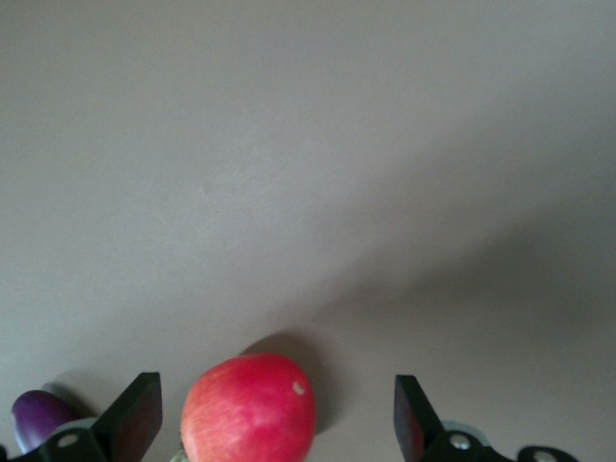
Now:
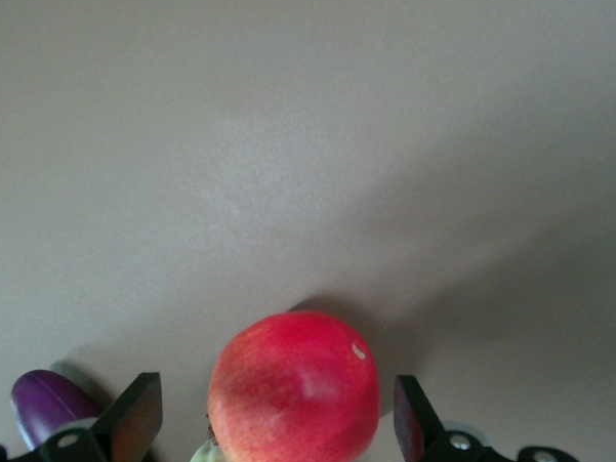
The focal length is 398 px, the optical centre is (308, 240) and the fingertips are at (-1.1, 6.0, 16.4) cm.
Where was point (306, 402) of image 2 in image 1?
[255, 430]
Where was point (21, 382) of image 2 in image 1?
[19, 401]
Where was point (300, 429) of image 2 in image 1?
[250, 450]
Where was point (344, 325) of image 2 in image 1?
[289, 366]
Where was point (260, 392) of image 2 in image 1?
[221, 422]
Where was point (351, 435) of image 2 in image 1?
[289, 455]
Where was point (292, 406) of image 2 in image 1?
[244, 432]
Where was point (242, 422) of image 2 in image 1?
[206, 444]
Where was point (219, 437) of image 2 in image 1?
[189, 454]
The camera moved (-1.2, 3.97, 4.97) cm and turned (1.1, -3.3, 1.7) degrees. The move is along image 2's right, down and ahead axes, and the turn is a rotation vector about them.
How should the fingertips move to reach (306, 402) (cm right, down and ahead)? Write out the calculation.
In image 1: (255, 430)
Lens distortion: small
Corrected for the turn = (255, 430) rotated by (-1.1, 3.3, -1.7) degrees = (284, 440)
Parallax in y = 440 - 402 = 38 px
Pixels from centre = 440 - 240 = 200 px
Depth = (focal length × move down - pixels from centre × move ahead) / parallax = (398 × 3.97 - 200 × 4.97) / 38 = (1580.06 - 994) / 38 = 586.06 / 38 = 15.4 cm
Right of the camera = (x - centre x) × depth / focal length = (306 - 308) × 15.4 / 398 = -0.1 cm
Down from the camera = (y - centre y) × depth / focal length = (402 - 240) × 15.4 / 398 = 6.3 cm
From the fingertips = (right, down, depth) - fingertips = (-0.1, 6.3, 15.4) - (-1.1, 6.0, 16.4) = (1.0, 0.3, -1.0) cm
Is that point where the fingertips would close? yes
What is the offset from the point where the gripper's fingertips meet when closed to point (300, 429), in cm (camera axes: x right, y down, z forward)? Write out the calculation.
In image 1: (250, 450)
Lens distortion: small
Corrected for the turn = (250, 450) rotated by (-1.1, 3.3, -1.7) degrees = (279, 460)
Parallax in y = 460 - 429 = 31 px
Pixels from centre = 460 - 240 = 220 px
Depth = (focal length × move down - pixels from centre × move ahead) / parallax = (398 × 3.97 - 220 × 4.97) / 31 = (1580.06 - 1093.4) / 31 = 486.66 / 31 = 15.7 cm
Right of the camera = (x - centre x) × depth / focal length = (300 - 308) × 15.7 / 398 = -0.3 cm
Down from the camera = (y - centre y) × depth / focal length = (429 - 240) × 15.7 / 398 = 7.5 cm
From the fingertips = (right, down, depth) - fingertips = (-0.3, 7.5, 15.7) - (-1.1, 6.0, 16.4) = (0.8, 1.5, -0.7) cm
Is that point where the fingertips would close? maybe
